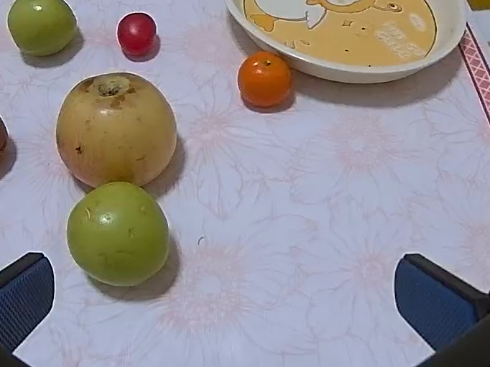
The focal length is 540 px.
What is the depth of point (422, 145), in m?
0.35
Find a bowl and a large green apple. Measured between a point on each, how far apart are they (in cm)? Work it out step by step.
Bowl: pixel (350, 2), depth ~ 43.9 cm
Large green apple: pixel (118, 233), depth ~ 26.2 cm
Gap across the image ~ 22.7 cm
Depth gap = 43.9 - 26.2 = 17.7 cm
Distance = sqrt(gap across the image**2 + depth gap**2) = sqrt(22.7**2 + 17.7**2) = 28.8 cm
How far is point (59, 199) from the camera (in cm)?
32.6
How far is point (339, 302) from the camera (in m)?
0.28
